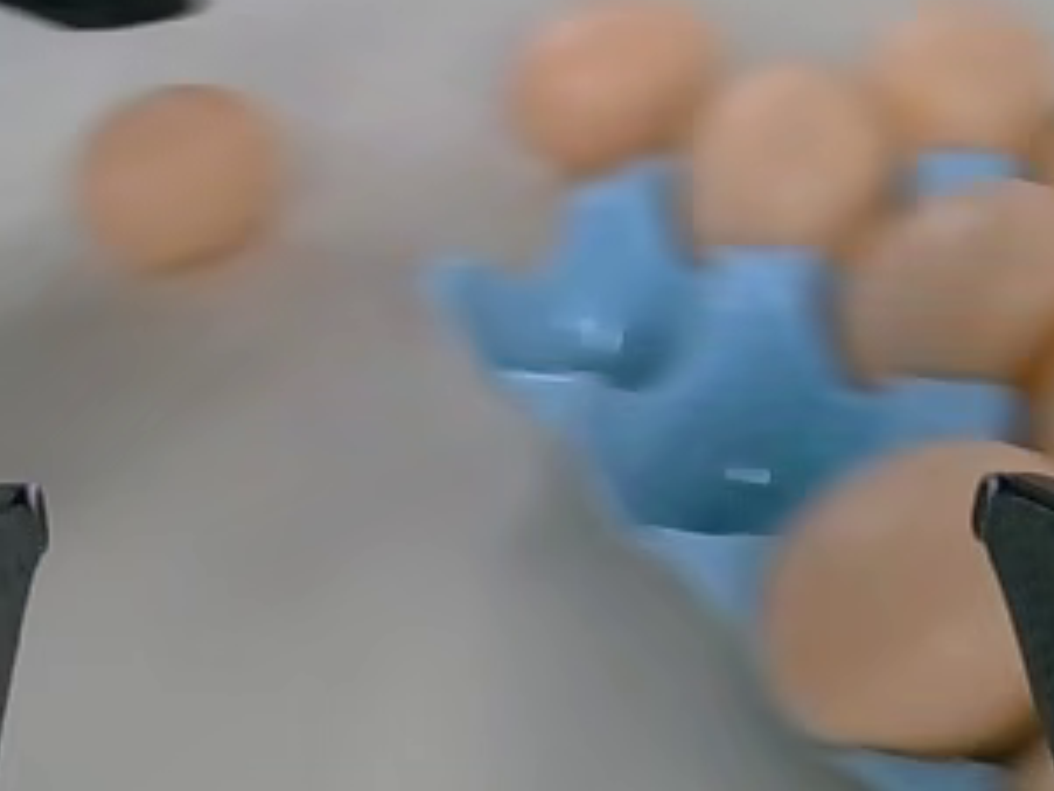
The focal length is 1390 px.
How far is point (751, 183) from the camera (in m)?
0.271
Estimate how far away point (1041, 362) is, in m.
0.227
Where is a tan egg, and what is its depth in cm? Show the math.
Position in the image: (894, 656)
Edge pixels: (888, 751), (926, 449)
Size in the image = √((926 − 888)² + (751 − 449)²) = 304 px
Real size ≈ 4.2 cm
Distance = focal length × real size / size in the image = 1390 × 4.2 / 304 = 19.2 cm
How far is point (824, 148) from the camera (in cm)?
27.1
